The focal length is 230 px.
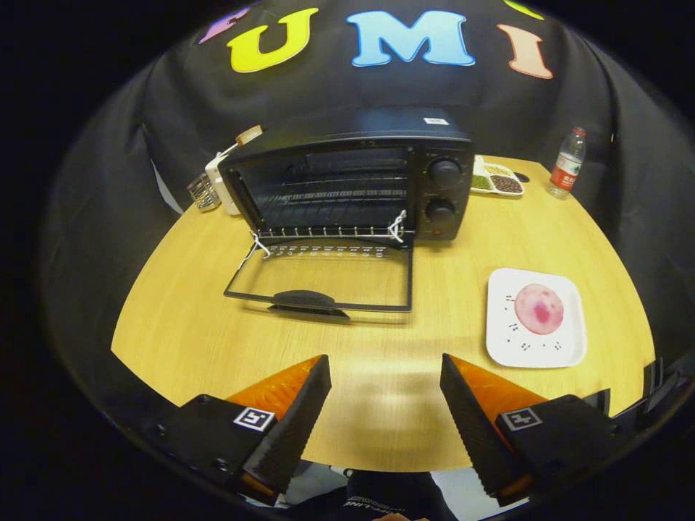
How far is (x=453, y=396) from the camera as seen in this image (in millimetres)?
96

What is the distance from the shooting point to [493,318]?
22.9cm

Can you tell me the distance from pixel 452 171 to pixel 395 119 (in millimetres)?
136

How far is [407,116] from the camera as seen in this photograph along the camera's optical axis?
0.28m

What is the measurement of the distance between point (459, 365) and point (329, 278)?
24.6 centimetres

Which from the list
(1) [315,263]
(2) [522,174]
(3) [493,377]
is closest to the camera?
(3) [493,377]

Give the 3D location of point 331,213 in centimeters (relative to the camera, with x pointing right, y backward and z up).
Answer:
(-2.9, -39.4, 9.3)

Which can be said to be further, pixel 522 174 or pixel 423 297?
pixel 522 174

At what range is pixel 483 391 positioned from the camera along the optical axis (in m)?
0.08

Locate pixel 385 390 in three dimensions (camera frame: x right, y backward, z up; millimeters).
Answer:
(33, -206, -156)

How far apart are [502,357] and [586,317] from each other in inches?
6.49

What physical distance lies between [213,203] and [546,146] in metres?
1.07

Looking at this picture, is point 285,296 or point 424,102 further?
point 424,102

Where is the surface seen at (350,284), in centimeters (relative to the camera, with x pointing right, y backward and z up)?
(0.4, -32.1, -3.8)

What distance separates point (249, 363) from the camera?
263mm

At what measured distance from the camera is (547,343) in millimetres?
187

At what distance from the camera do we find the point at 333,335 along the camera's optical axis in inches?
10.69

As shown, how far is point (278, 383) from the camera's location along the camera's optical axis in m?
0.10

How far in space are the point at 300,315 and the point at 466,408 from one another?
248mm

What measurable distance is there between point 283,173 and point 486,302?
436 millimetres

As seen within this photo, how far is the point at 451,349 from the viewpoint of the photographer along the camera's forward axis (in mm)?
223

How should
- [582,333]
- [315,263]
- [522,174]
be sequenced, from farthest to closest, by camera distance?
[522,174] → [315,263] → [582,333]

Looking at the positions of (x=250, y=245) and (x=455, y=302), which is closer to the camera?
(x=455, y=302)
